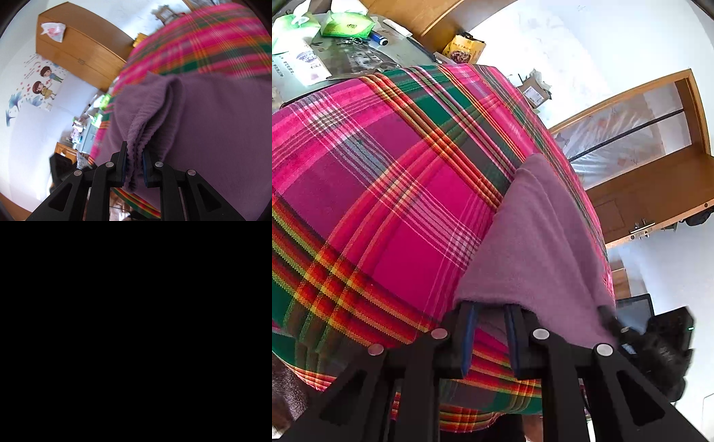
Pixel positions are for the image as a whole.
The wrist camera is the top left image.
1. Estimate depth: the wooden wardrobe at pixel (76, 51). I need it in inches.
Approximately 36.9 inches.
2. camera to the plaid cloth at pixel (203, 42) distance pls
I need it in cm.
Roughly 15.6 centimeters.
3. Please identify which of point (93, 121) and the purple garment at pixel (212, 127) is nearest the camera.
Closer: the purple garment at pixel (212, 127)
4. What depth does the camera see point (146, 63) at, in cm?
Point (146, 63) sits about 32.3 centimeters away.
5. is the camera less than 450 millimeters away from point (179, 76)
Yes
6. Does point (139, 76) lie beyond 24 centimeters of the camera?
Yes
